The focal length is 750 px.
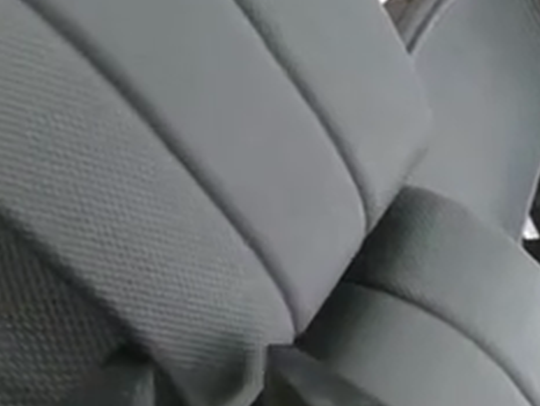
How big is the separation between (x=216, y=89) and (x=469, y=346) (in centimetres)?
7.2

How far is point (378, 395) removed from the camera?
13.8 cm

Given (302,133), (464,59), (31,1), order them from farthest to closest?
(464,59) > (302,133) > (31,1)

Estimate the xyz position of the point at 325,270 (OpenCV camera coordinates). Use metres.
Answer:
(0.009, 0.011, 0.128)

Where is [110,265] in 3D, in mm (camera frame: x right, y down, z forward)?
(-22, 9, 101)

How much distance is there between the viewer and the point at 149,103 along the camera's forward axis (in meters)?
0.10

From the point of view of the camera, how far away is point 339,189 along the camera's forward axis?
5.09 inches

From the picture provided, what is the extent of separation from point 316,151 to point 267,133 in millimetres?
11

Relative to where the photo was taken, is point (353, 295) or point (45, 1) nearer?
point (45, 1)

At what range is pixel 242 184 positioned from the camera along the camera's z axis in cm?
11.4

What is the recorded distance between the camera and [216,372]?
112 mm

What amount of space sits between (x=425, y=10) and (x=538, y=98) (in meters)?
0.06

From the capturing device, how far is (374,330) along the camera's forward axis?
0.14 m

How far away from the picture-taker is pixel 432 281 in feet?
0.48

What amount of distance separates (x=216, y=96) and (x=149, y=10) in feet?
0.05

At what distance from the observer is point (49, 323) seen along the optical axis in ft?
0.35

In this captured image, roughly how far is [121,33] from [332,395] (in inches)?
2.16

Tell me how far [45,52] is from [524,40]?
17.0 centimetres

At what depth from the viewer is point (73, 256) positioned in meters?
0.10

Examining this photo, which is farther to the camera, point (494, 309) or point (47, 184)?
point (494, 309)

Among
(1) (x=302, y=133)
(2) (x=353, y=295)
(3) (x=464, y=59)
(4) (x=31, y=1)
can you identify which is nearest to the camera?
(4) (x=31, y=1)

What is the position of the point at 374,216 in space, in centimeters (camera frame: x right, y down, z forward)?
(1.8, 0.3, 13.8)

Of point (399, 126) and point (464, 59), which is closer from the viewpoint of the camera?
point (399, 126)
